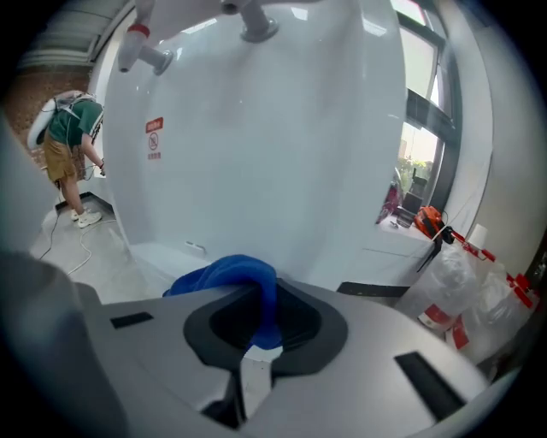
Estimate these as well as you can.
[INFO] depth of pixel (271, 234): 10.7 centimetres
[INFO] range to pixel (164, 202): 12.1 centimetres
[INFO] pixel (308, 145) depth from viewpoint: 7.6 centimetres
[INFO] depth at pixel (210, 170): 9.7 centimetres
